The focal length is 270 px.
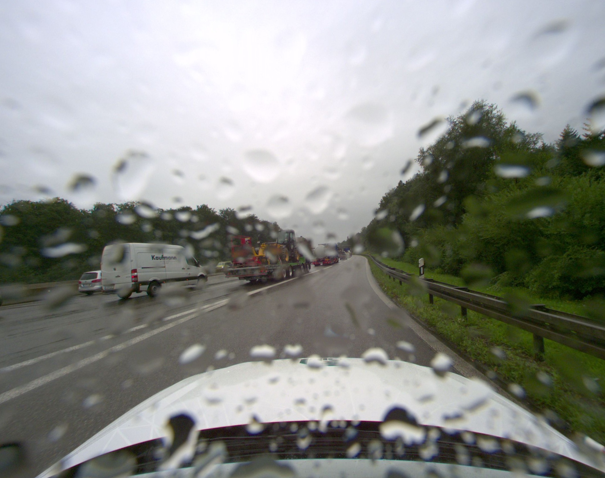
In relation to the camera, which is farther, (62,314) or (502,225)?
(502,225)

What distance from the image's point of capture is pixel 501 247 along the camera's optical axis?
11826 millimetres

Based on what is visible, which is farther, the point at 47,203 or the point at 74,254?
the point at 47,203

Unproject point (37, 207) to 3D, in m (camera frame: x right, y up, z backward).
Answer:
(-73.52, 8.48, -81.48)

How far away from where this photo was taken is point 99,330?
40.2 feet

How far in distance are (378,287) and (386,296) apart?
2.83m

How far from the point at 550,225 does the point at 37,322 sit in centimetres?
1527

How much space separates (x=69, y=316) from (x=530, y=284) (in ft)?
48.1

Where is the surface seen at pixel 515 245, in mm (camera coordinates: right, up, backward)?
(8553, -272, -10405)

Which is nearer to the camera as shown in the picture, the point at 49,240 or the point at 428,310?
the point at 428,310

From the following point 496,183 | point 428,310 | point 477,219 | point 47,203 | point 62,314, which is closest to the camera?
point 428,310

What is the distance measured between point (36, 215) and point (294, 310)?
92727 millimetres

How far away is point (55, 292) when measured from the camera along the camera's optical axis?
1915 cm

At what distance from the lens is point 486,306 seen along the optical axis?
407cm

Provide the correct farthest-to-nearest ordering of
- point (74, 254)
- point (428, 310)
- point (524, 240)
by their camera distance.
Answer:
point (74, 254) > point (524, 240) > point (428, 310)

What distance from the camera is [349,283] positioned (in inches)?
547

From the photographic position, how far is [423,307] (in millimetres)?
6286

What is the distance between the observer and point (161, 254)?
47.4 ft

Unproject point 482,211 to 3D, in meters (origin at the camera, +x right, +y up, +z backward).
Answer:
(8.58, 1.27, -12.49)

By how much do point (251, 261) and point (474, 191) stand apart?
23.4 m

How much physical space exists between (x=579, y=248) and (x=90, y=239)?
312 feet

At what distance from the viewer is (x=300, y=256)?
2380 cm

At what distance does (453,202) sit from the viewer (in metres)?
31.1
